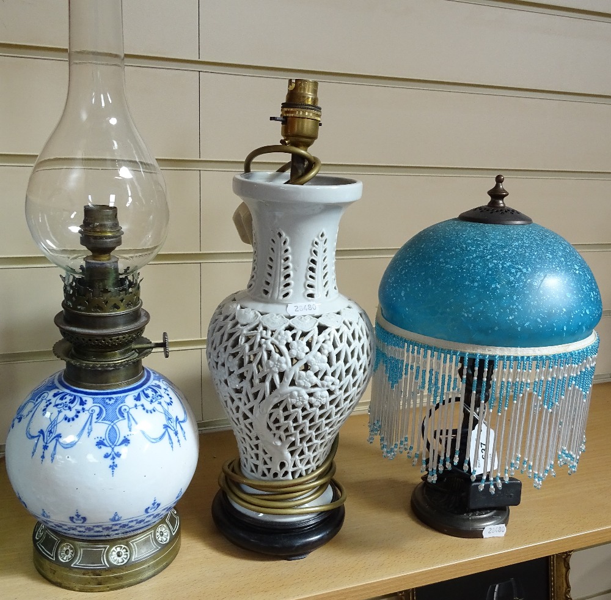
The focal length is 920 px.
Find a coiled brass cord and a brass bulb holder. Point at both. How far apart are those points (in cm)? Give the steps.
Coiled brass cord: pixel (283, 488), depth ≈ 84.1 cm
Brass bulb holder: pixel (300, 114), depth ≈ 79.2 cm
Offset across the image ≈ 33.4 cm
Depth offset = 84.1 − 79.2 = 4.9 cm
Straight-line distance = √(offset across the image² + depth offset²) = √(33.4² + 4.9²) = 33.8 cm
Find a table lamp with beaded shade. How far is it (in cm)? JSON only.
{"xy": [484, 361], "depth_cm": 79.0}
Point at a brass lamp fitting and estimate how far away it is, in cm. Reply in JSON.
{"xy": [102, 312], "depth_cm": 75.8}
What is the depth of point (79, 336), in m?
0.760
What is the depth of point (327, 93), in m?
1.004
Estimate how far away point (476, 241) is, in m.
0.793
